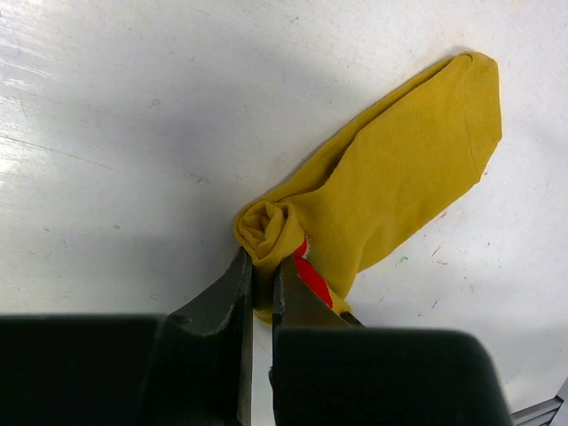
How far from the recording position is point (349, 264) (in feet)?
0.57

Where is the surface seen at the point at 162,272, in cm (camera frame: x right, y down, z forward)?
(-5.1, 2.4, 14.7)

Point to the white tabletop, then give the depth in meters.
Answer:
(134, 133), 0.121 meters

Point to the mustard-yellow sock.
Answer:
[399, 177]

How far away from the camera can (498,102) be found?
198mm

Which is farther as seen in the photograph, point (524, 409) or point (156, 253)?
point (524, 409)

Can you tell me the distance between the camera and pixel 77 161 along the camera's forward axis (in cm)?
11.6

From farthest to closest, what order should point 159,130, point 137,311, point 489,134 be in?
point 489,134, point 137,311, point 159,130

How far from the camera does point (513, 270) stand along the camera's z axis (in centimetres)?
30.6

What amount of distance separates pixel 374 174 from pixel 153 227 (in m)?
0.11

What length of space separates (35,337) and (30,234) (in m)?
0.10

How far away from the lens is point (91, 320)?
3.5 centimetres

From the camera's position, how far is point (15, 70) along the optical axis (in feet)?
0.33

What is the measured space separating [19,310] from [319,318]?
0.12 m

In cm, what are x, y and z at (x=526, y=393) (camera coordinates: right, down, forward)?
(33.6, 24.6, 47.4)

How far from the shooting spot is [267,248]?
0.14 m

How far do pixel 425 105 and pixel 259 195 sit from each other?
0.317 feet

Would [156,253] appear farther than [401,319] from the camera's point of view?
No

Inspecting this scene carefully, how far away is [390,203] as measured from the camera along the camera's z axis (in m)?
0.18
